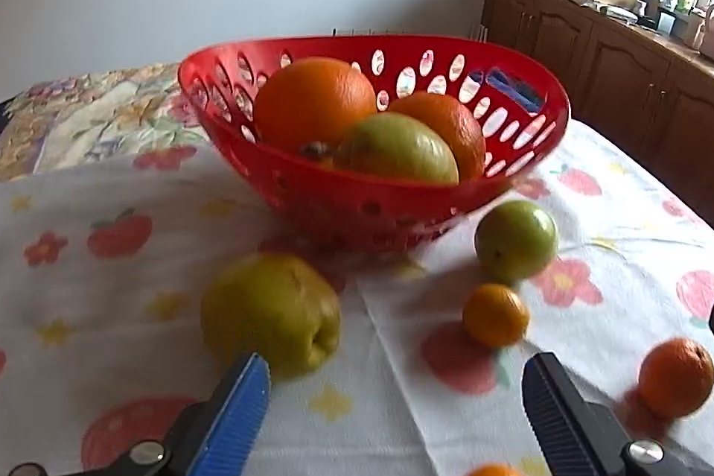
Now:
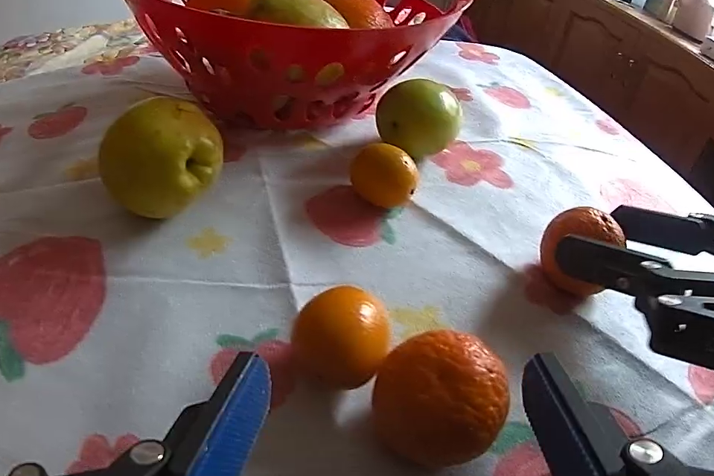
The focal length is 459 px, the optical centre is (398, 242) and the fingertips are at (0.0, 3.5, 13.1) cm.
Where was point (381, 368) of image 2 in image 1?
out of view
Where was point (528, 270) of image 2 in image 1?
[627, 399]
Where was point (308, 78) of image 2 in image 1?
[417, 220]
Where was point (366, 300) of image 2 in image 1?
[511, 473]
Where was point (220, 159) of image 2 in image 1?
[340, 322]
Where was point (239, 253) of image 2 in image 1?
[366, 414]
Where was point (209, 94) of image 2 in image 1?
[300, 223]
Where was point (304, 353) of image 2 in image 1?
out of view
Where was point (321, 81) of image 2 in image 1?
[428, 220]
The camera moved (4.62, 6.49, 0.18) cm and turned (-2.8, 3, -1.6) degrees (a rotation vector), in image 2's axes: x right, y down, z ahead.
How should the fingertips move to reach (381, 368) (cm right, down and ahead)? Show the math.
Same point in image 1: out of view, so can't triangulate
Depth ≈ 14.5 cm
Right of the camera = (x - centre x) * depth / focal length = (381 - 398) * 14.5 / 459 = -0.5 cm
Down from the camera = (y - centre y) * depth / focal length = (368 - 242) * 14.5 / 459 = 4.0 cm
From the fingertips = (right, down, depth) - fingertips = (-0.5, 4.0, 14.5) - (0.0, 3.5, 13.1) = (-0.5, 0.5, 1.4) cm
Between the fingers? maybe
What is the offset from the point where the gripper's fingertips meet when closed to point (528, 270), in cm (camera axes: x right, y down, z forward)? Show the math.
Same point in image 1: (627, 399)
Lens distortion: too large to triangulate
Depth ≈ 23.2 cm
Right of the camera ≈ 6.8 cm
Down from the camera ≈ 1.5 cm
From the fingertips = (right, down, depth) - fingertips = (6.8, 1.5, 23.2) - (0.0, 3.5, 13.1) = (6.8, -2.0, 10.1) cm
Between the fingers? no
